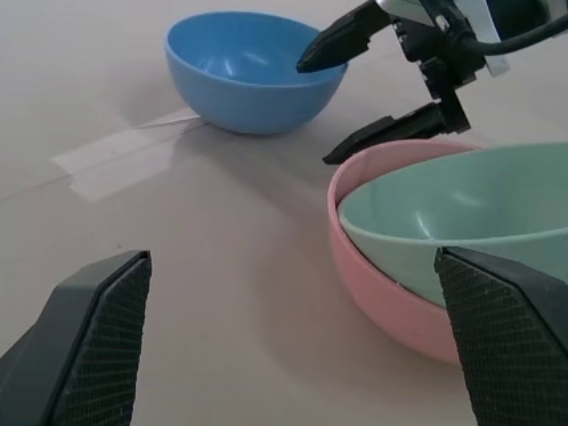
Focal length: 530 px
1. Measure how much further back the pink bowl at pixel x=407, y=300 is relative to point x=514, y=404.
136 millimeters
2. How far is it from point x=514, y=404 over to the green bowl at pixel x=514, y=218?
218 millimeters
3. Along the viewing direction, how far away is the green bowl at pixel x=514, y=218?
276 millimeters
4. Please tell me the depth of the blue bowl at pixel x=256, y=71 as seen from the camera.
432 millimeters
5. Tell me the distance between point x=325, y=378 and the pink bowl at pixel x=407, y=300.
51 millimeters
